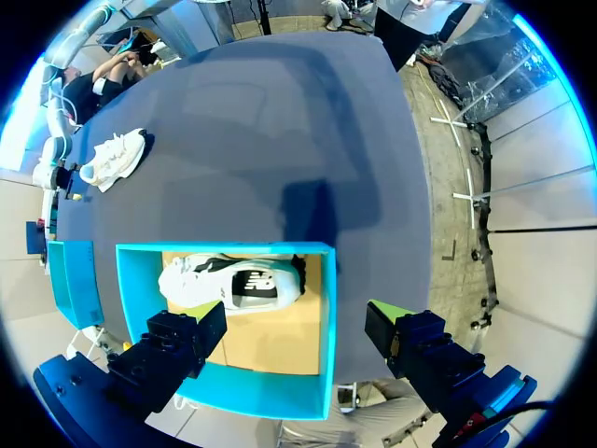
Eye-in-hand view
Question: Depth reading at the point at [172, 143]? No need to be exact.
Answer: That's 39 cm.

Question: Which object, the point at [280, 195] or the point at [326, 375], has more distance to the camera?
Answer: The point at [280, 195], by depth.

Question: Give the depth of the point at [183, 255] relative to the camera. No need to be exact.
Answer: About 37 cm from the camera.

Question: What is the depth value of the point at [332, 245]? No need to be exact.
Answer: The camera is 36 cm from the point at [332, 245].

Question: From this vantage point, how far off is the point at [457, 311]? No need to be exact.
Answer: 105 cm from the camera.

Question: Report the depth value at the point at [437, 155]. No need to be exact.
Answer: Around 110 cm.

